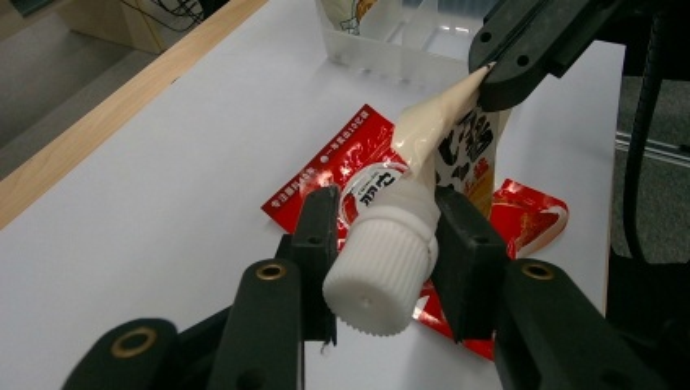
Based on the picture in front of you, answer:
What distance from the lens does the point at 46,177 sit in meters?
0.383

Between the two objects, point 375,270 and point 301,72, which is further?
point 301,72

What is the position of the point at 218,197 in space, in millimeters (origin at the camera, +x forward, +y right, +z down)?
(334, -119, 3)

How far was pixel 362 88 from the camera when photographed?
1.361 feet

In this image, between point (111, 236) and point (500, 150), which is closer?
point (111, 236)

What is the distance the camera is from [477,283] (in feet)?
0.235

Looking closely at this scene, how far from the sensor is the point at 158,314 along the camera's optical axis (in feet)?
0.893

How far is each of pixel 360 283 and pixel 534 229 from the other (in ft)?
0.829

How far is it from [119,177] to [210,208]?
110 millimetres

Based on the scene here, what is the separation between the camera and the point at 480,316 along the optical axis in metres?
0.074

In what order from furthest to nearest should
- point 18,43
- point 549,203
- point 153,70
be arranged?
point 18,43 > point 153,70 > point 549,203

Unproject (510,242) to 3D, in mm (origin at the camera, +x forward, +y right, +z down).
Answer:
(264, 125, 37)

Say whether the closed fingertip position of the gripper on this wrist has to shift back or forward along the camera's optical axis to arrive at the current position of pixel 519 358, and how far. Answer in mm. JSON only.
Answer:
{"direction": "back", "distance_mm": 49}

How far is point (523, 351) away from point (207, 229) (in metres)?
0.295

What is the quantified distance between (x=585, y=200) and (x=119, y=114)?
20.53 inches

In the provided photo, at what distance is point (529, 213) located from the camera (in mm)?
281

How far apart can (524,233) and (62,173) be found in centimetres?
46.8

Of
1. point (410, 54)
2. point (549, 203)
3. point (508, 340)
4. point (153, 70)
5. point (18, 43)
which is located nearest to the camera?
point (508, 340)

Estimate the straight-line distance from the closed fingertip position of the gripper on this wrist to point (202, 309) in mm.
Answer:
217

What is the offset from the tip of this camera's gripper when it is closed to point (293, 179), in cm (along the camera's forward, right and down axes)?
(21.2, -5.7, -2.0)

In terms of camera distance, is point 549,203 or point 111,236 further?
point 111,236

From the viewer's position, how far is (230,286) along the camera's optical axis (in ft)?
0.927

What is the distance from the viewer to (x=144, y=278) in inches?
11.41

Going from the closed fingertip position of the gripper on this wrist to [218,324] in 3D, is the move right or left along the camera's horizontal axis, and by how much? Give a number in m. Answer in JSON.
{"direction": "left", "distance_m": 0.035}

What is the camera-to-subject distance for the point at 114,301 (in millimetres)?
280

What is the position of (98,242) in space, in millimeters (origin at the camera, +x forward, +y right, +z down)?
(311, -219, 44)

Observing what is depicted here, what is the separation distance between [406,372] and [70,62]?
1898 millimetres
